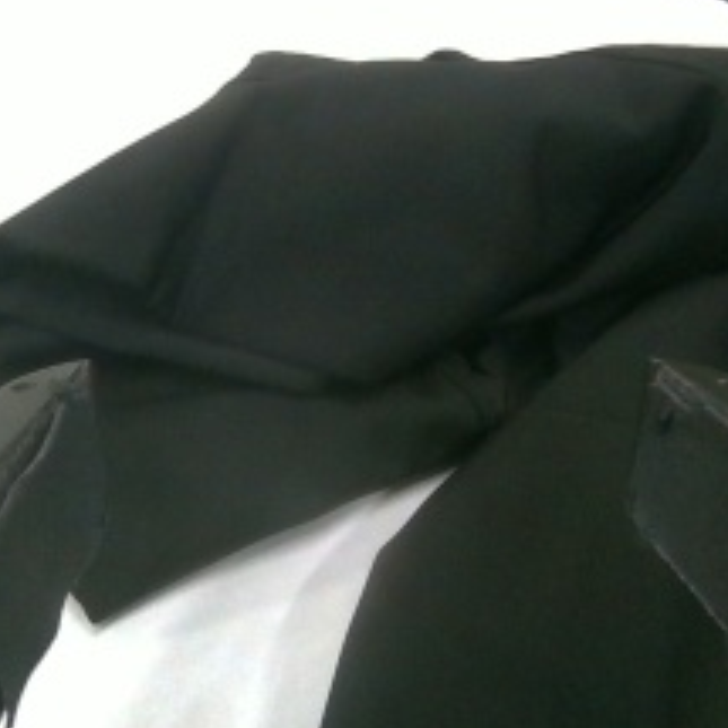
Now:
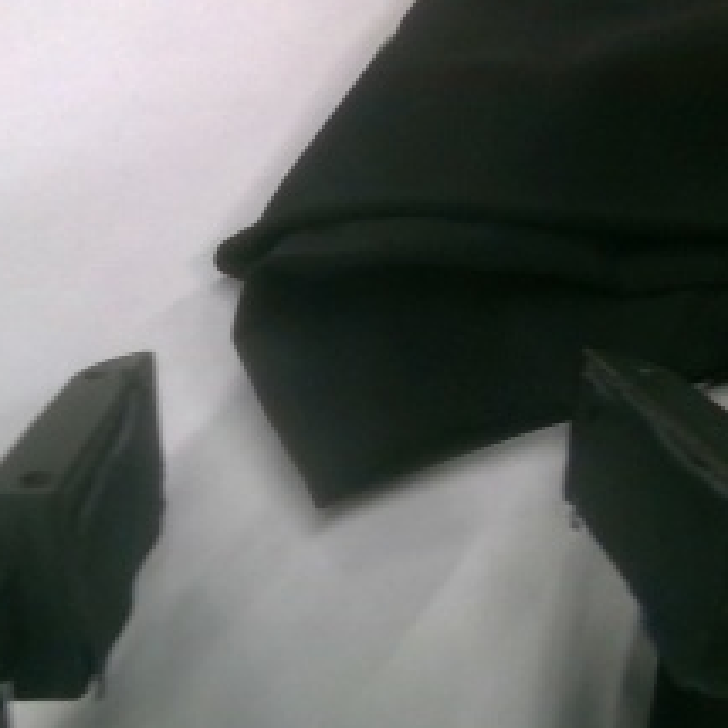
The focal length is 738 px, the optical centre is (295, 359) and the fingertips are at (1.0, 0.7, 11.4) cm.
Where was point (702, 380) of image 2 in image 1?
[381, 489]
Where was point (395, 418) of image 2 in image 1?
[159, 523]
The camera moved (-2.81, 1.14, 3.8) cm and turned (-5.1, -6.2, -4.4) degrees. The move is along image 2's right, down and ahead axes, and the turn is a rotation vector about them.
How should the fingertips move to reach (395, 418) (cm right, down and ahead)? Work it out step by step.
Match in image 1: (159, 523)
Lens distortion: small
Without the rotation = (159, 523) rotated by (5.1, 6.2, 4.4) degrees = (232, 446)
Shift in x = 232 − 395 = -163 px
Pixels from centre = 232 − 295 = -63 px
Depth = (focal length × move right − pixels from centre × move ahead) / shift = (738 × (-2.81) − (-63) × 3.8) / (-163) = (-2073.78 − (-239.4)) / (-163) = -1834.38 / (-163) = 11.3 cm
Right of the camera = (x − centre x) × depth / focal length = (395 − 295) × 11.3 / 738 = 1.5 cm
Down from the camera = (y − centre y) × depth / focal length = (418 − 359) × 11.3 / 738 = 0.9 cm
From the fingertips = (right, down, depth) − fingertips = (1.5, 0.9, 11.3) − (1.0, 0.7, 11.4) = (0.5, 0.2, -0.1) cm
Is that point where the fingertips would close? yes
